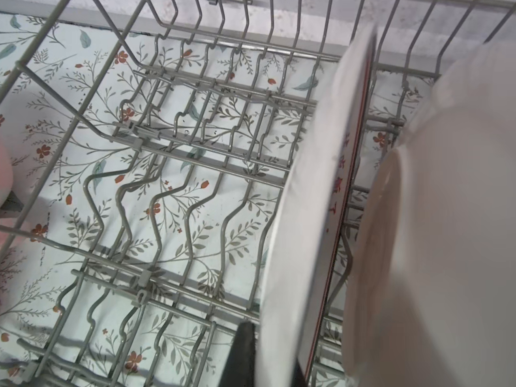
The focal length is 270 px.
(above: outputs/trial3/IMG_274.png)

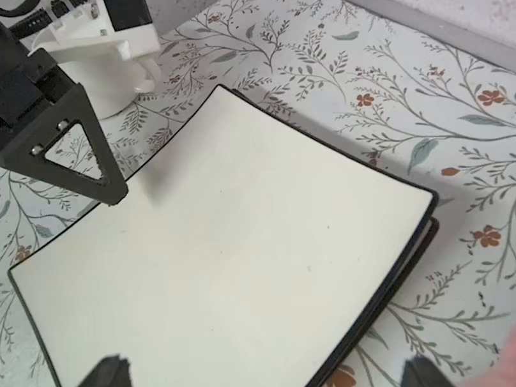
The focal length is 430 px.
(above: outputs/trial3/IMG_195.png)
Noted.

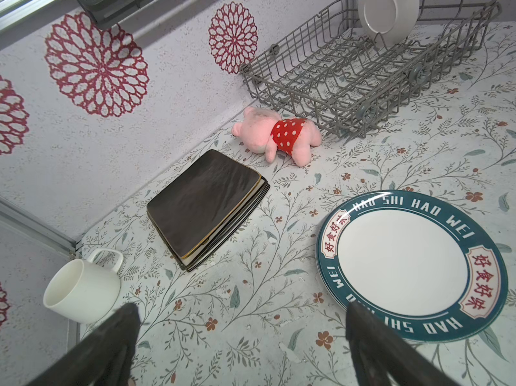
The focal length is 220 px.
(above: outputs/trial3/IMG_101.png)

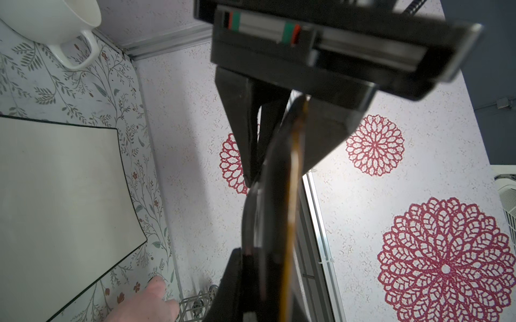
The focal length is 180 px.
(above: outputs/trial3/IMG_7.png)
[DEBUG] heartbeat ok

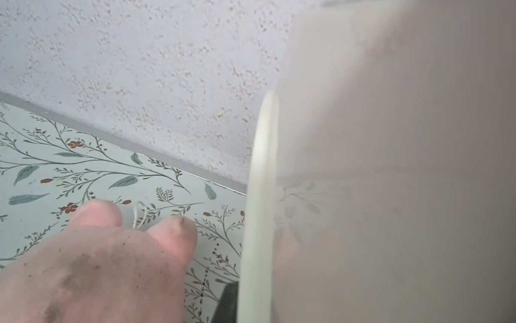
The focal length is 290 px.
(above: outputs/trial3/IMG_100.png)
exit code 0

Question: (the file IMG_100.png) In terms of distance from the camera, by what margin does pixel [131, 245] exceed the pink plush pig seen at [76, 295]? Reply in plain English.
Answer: With the pink plush pig seen at [76, 295] set to zero depth, pixel [131, 245] sits at 1.2 inches.

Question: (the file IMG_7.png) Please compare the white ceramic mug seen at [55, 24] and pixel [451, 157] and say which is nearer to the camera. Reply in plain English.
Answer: Checking the white ceramic mug seen at [55, 24] against pixel [451, 157], the one with less depth is the white ceramic mug seen at [55, 24].

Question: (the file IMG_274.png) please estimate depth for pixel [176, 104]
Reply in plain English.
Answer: The depth of pixel [176, 104] is 10.9 inches.

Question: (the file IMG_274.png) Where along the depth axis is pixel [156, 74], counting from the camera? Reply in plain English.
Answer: Along the camera's viewing axis, pixel [156, 74] is 11.4 inches out.

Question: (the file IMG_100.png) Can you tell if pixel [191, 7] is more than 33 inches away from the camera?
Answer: No

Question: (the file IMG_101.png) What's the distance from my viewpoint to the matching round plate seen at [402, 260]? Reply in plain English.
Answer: Measured from the camera, the matching round plate seen at [402, 260] is 11.5 inches away.

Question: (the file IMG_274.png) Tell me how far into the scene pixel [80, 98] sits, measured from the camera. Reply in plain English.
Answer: Seen from the camera, pixel [80, 98] lies at a depth of 11.6 inches.

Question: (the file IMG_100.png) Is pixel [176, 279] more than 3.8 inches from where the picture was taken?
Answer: Yes

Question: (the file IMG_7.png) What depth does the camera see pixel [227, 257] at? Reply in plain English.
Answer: The range from the camera to pixel [227, 257] is 21.5 inches.

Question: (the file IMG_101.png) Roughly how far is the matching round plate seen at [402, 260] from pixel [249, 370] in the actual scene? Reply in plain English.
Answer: In the real scene, the matching round plate seen at [402, 260] and pixel [249, 370] are separated by 9.4 inches, point to point.

